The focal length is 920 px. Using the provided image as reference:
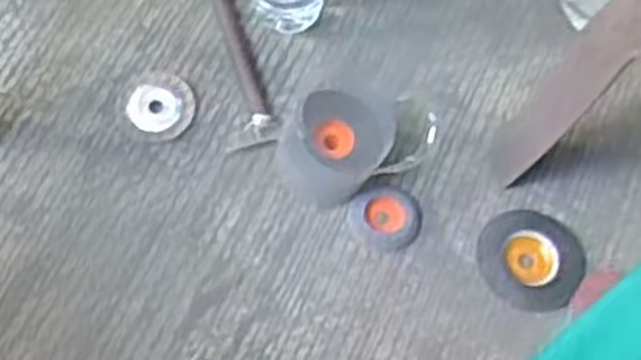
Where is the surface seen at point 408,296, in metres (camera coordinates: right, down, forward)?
(0.085, 0.113, 0.914)

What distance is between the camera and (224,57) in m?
0.998

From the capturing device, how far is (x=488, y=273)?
0.921m

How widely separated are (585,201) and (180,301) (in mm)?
425

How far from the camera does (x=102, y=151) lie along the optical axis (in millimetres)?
943

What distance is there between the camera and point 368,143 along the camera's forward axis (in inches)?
35.06

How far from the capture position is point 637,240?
963 mm

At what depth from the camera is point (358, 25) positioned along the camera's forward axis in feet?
3.381

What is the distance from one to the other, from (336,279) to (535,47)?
34.7 cm

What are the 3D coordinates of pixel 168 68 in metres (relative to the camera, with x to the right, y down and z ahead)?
(-0.165, -0.121, 0.987)

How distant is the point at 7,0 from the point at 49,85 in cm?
11.6

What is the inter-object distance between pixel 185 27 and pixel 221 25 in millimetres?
40

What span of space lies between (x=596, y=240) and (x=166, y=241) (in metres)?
0.430

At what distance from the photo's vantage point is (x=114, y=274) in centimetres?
90.4

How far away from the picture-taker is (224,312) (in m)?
0.896

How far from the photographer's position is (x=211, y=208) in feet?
3.081

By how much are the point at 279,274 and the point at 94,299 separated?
0.601 ft

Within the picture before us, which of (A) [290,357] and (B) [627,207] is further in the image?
(B) [627,207]

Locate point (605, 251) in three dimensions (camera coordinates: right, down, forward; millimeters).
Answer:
(281, 70, 949)
